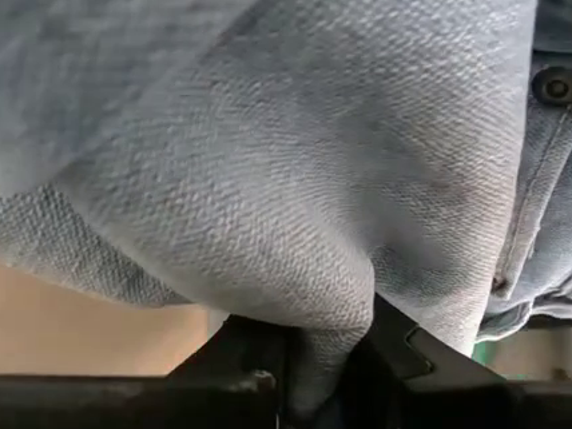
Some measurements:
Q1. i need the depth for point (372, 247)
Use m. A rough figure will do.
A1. 0.09 m

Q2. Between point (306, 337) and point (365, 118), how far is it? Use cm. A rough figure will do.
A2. 4 cm

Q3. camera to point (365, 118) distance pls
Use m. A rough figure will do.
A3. 0.07 m

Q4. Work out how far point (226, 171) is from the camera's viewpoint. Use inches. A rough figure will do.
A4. 3 in

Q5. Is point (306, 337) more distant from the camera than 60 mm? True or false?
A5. True

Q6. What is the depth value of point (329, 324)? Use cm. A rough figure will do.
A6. 7 cm

